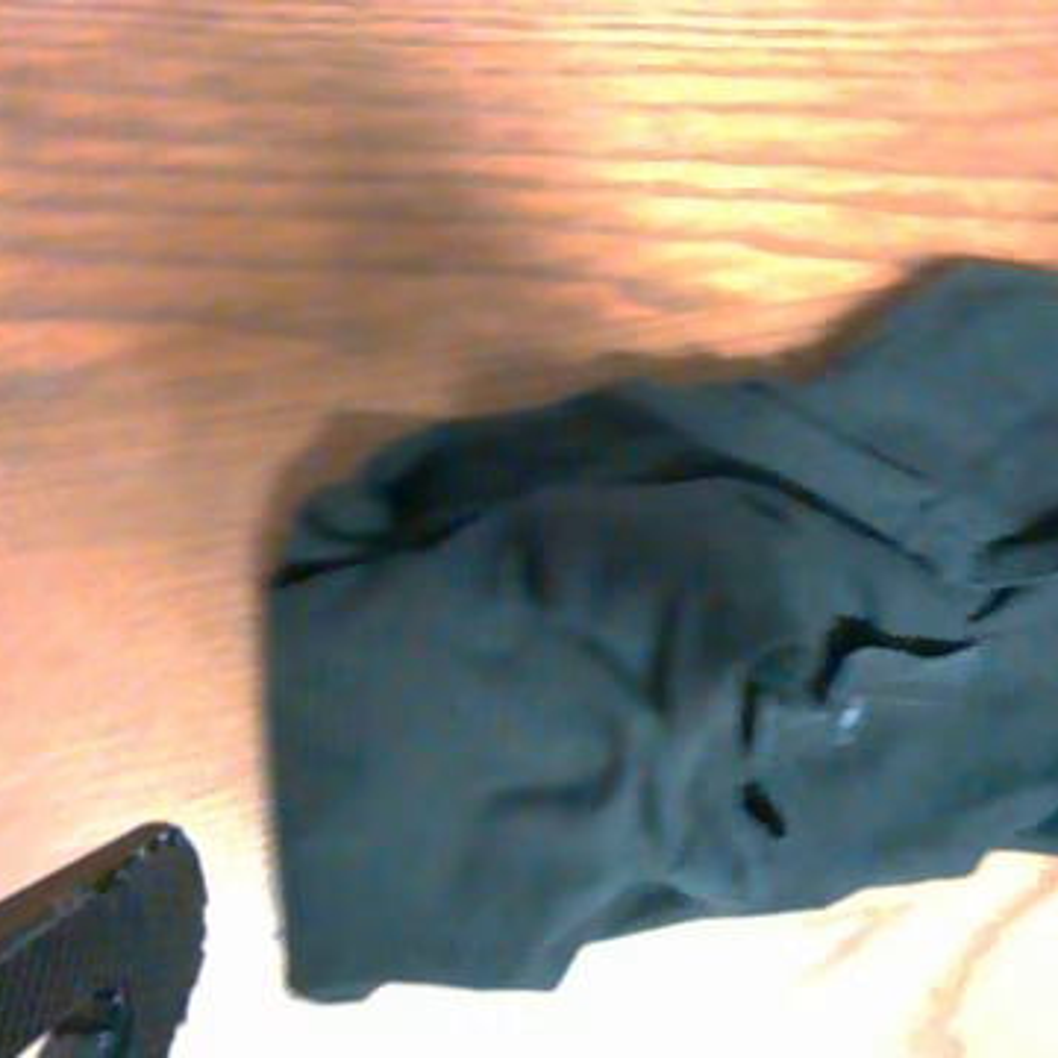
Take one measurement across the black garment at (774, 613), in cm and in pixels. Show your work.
True size ≈ 14.4 cm
Edge pixels: (736, 385), (824, 904)
Size in the image = sqrt((824 - 736)^2 + (904 - 385)^2) = 526 px
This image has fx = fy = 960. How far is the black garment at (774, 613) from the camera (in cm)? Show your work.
Distance from the camera = focal length * true size / size in the image = 960 * 14.4 / 526 = 26.3 cm
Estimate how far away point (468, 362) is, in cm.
25.9
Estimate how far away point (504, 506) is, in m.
0.24
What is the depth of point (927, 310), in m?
0.29
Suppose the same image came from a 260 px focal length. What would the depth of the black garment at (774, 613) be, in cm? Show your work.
Distance from the camera = focal length * true size / size in the image = 260 * 14.4 / 526 = 7.1 cm
